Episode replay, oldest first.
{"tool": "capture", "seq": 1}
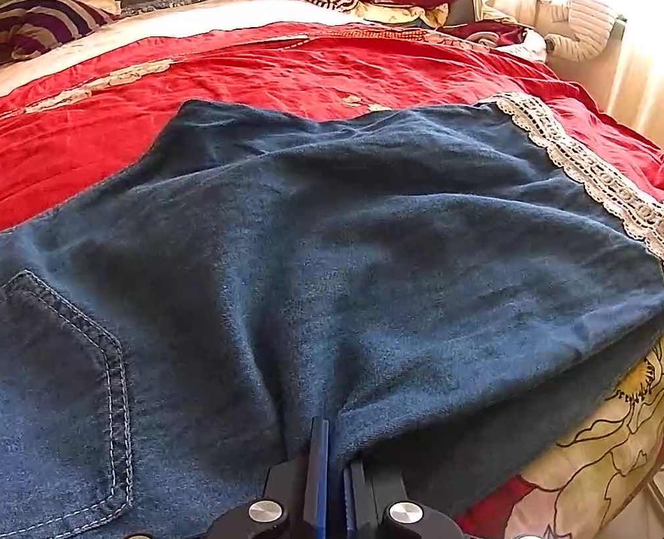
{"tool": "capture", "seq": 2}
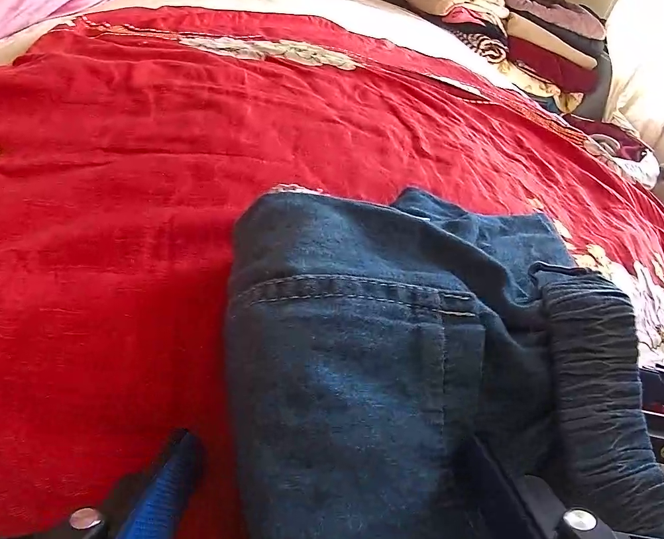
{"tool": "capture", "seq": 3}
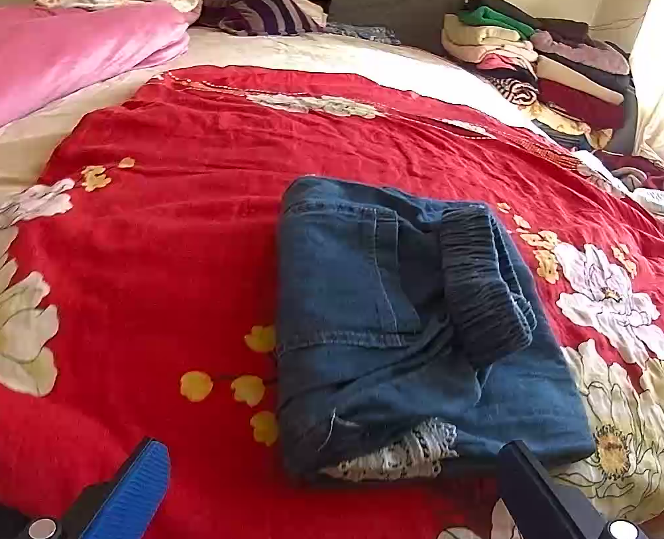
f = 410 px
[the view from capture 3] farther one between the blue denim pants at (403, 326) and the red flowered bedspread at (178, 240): The red flowered bedspread
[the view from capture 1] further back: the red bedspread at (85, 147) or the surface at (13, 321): The red bedspread at (85, 147)
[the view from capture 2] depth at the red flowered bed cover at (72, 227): 150 mm
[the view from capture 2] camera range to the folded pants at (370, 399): 92 mm
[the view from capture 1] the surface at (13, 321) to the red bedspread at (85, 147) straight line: 185 mm
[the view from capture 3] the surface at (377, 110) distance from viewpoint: 618 mm
